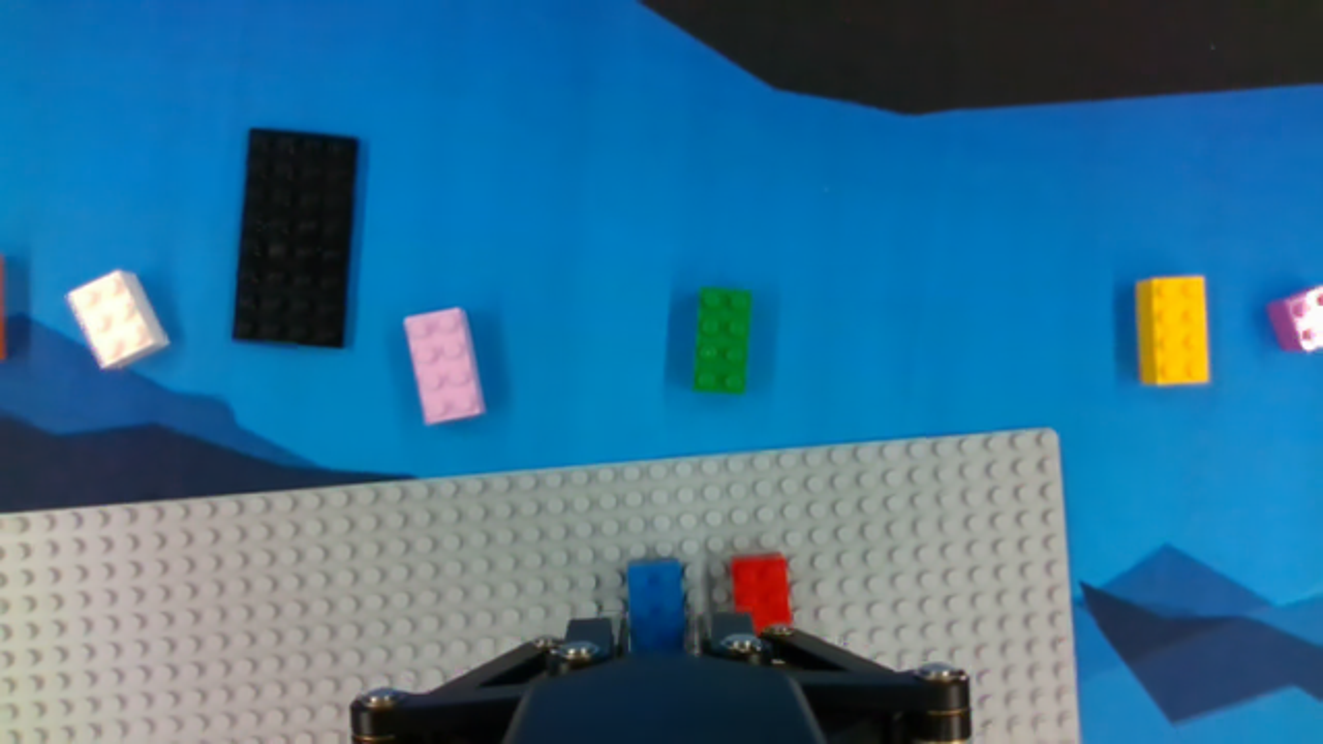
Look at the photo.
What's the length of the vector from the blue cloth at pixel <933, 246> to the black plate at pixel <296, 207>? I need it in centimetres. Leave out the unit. 19.2
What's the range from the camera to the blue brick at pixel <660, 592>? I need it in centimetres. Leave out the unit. 27.3
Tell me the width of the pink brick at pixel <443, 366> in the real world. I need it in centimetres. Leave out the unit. 1.9
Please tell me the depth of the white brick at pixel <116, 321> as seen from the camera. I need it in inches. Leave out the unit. 10.7
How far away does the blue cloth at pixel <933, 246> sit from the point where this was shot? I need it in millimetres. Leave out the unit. 287
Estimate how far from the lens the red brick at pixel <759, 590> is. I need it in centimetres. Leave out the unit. 27.6
